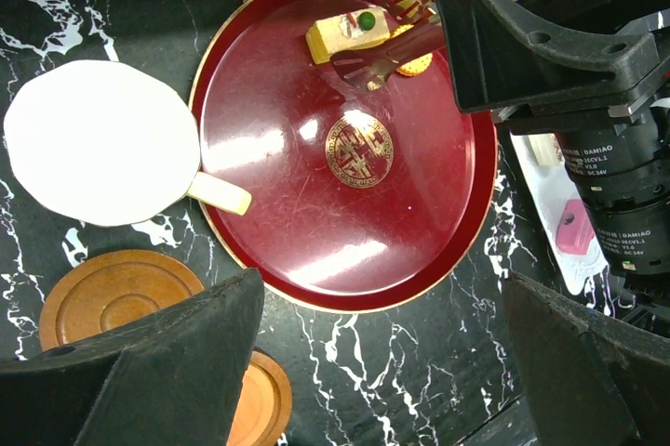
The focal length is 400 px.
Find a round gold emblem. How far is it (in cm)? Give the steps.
Pixel: (360, 149)
Opposite edges: (334, 125), (384, 176)
Size in pixels = √((384 - 334)² + (176 - 125)²) = 71 px
Actual size ≈ 6.9 cm
Distance = focal length · actual size / size in pixels = 400 · 6.9 / 71 = 38.9 cm
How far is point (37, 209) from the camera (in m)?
0.28
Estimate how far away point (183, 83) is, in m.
0.31
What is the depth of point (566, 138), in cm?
21.0
